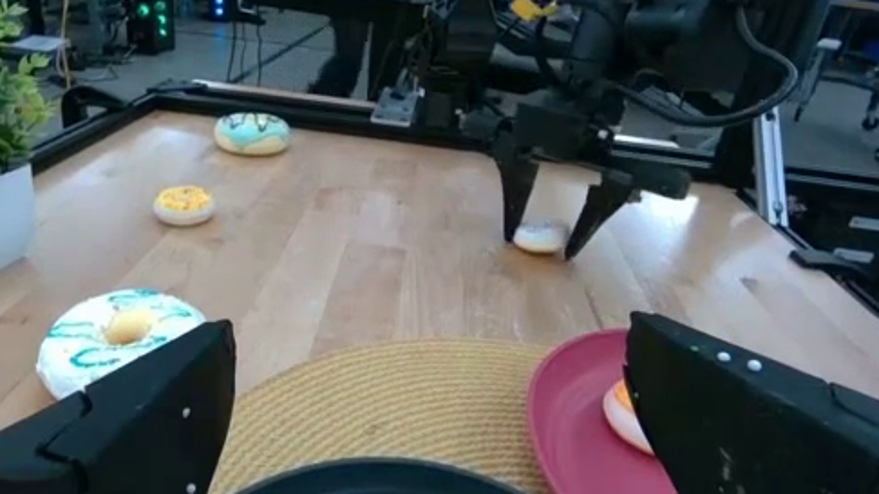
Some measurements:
**Question:** Test item: indicate whether the pink plate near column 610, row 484 is located left or right of the gripper.
**Answer:** right

**Question:** How far must the end effector move forward until its tips are level with the pink plate? I need it in mm. Roughly is fine. Spell it out.
**Answer:** one hundred twenty-five millimetres

**Question:** How far above or below the gripper's pointing line does the pink plate sit in the in-hand camera? I need it in mm. Roughly is fine. Spell it out.
**Answer:** one hundred fifty-five millimetres down

